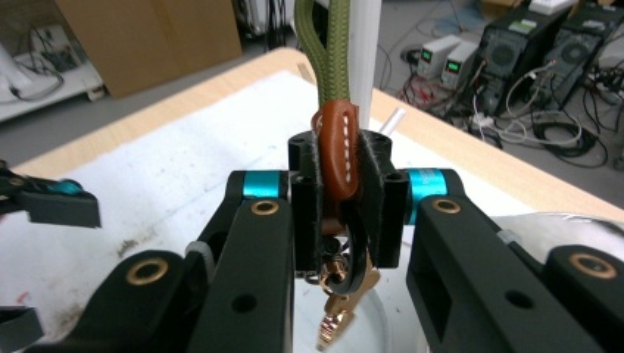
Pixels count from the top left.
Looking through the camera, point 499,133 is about 52 in away.
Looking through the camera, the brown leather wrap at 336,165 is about 4 in away.
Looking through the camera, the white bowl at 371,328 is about 9 in away.
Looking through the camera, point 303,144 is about 4 in away.
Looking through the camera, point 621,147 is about 49 in away.
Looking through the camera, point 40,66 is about 65 in away.
